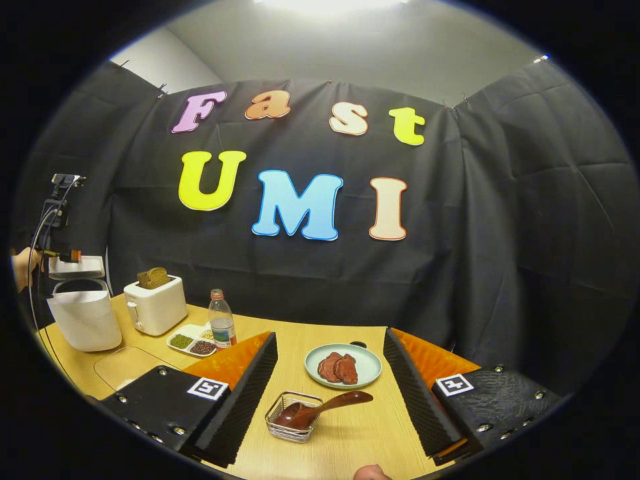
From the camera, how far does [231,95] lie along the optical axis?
84.3 cm

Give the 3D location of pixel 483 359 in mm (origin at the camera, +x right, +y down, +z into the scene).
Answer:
(614, 516, 502)

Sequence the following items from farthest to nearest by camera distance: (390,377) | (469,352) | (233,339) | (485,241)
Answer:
(485,241) > (469,352) > (233,339) > (390,377)

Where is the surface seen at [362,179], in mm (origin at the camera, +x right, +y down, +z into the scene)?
(182, -296, 886)

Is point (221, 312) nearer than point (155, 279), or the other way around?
point (221, 312)

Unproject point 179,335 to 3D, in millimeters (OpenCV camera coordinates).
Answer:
(-441, 333, 492)

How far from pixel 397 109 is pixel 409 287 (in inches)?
41.40

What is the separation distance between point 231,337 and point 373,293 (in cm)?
60.5

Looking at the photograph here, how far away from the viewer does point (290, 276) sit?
2.838 ft

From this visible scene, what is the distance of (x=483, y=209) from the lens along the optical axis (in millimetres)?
723

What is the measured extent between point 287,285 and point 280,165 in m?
0.583

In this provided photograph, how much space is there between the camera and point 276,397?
13.21 inches

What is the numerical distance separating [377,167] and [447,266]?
598mm

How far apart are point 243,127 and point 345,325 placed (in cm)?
114.0

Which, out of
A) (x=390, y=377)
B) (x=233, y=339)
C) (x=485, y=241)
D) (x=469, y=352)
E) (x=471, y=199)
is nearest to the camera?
(x=390, y=377)

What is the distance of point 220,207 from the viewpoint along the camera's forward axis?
85.6 centimetres

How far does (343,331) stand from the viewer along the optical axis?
691mm

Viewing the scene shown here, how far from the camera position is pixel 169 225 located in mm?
831

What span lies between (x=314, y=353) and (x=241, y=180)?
80.8cm

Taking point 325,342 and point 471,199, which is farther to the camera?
point 471,199

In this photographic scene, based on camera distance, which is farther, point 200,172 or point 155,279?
point 200,172

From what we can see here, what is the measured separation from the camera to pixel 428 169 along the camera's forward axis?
0.888m

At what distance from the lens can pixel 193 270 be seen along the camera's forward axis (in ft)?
2.771
